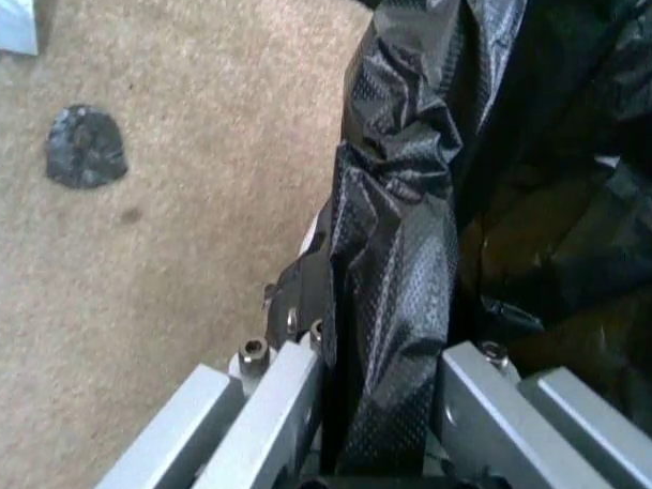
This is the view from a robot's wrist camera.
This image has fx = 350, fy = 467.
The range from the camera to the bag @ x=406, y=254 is 8.4 centimeters.
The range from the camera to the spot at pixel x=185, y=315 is 33.6 centimeters.
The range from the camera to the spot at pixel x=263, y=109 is 41.0 centimeters.
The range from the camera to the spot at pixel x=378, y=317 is 8.3 centimeters.
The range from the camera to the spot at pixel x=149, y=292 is 32.5 centimeters.
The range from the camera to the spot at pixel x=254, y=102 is 40.6 centimeters.
